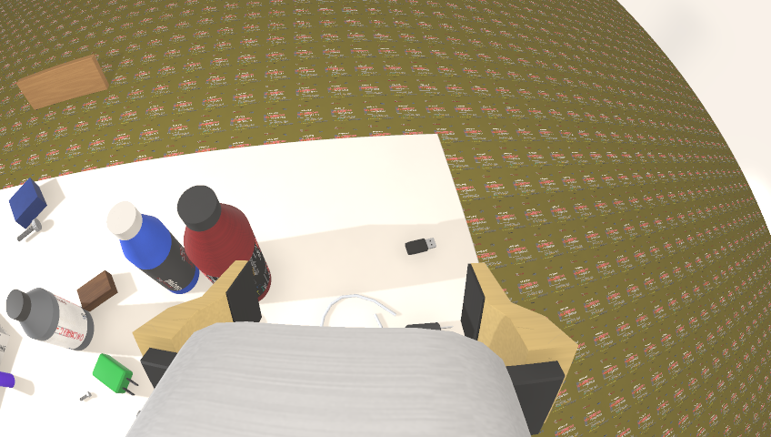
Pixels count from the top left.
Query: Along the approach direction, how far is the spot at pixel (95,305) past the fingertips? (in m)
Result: About 0.155 meters.
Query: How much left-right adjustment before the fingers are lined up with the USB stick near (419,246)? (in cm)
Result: It comes to 4.8 centimeters to the right.
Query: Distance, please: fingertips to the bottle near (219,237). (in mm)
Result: 167 millimeters away.
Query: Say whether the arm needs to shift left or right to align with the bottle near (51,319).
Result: I'd say left.
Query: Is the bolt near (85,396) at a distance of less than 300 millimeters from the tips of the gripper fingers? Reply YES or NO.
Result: NO.
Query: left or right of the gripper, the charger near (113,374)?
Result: That's left.
